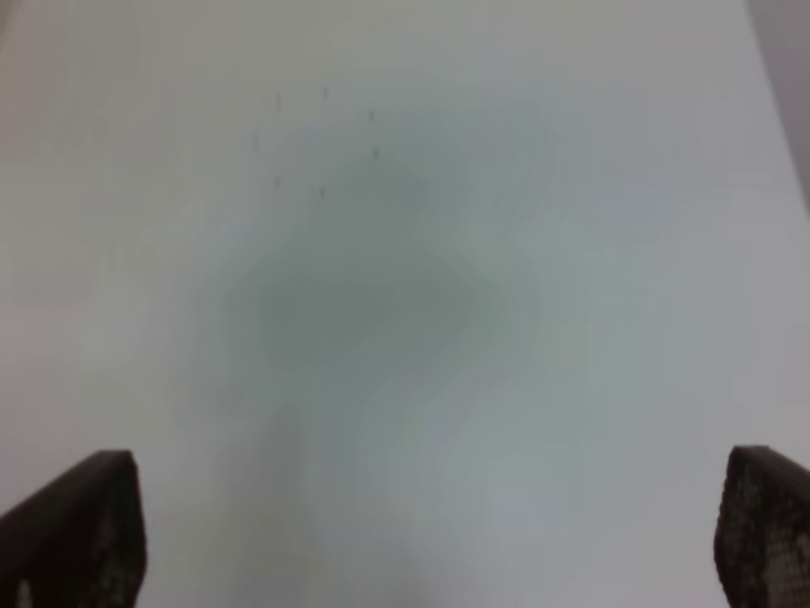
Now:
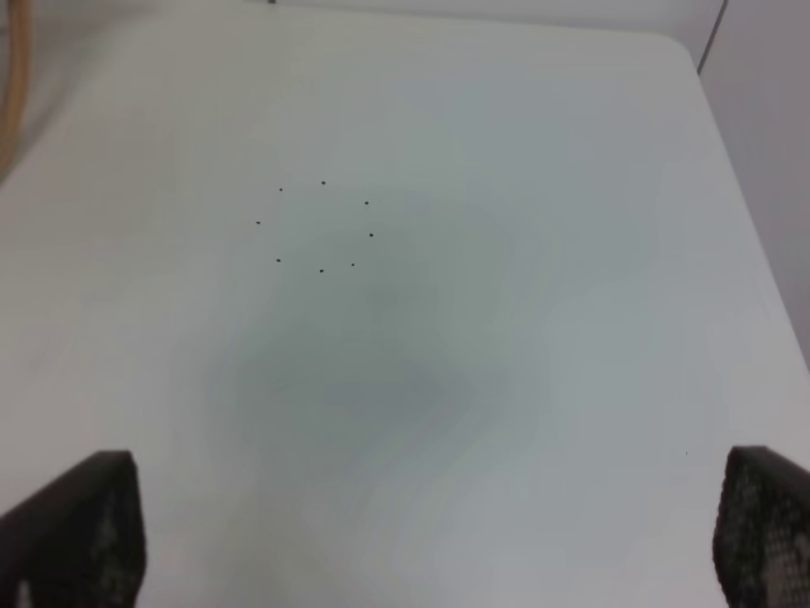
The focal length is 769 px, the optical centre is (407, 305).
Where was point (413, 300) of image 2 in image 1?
[418, 224]
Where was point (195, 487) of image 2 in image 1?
[191, 423]
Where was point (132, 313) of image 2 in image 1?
[119, 237]
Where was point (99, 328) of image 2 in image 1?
[85, 254]
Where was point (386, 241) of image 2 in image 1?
[389, 158]
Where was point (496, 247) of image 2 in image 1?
[508, 165]
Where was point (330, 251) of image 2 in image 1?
[330, 169]
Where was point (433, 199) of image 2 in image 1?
[440, 111]
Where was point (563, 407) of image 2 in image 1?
[576, 338]
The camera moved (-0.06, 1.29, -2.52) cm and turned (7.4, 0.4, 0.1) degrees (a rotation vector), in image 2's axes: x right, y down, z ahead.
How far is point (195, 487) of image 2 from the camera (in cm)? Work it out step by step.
Match in image 1: (191, 423)
Lens distortion: small
With the camera's turn undone = (191, 423) rotated by (-7.4, -0.4, -0.1) degrees = (179, 528)
Disparity in y = 528 - 487 = 41 px
Pixels from centre = 528 - 305 = 223 px
Depth = (focal length · move down - pixels from centre · move ahead) / disparity = (769 · 1.29 - 223 · (-2.52)) / 41 = (992.01 - (-561.96)) / 41 = 1553.97 / 41 = 37.9 cm
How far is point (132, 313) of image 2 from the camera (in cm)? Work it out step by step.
Match in image 1: (119, 237)
Lens distortion: small
With the camera's turn undone = (119, 237) rotated by (-7.4, -0.4, -0.1) degrees = (114, 337)
Disparity in y = 337 - 313 = 24 px
Pixels from centre = 337 - 305 = 32 px
Depth = (focal length · move down - pixels from centre · move ahead) / disparity = (769 · 1.29 - 32 · (-2.52)) / 24 = (992.01 - (-80.64)) / 24 = 1072.65 / 24 = 44.7 cm
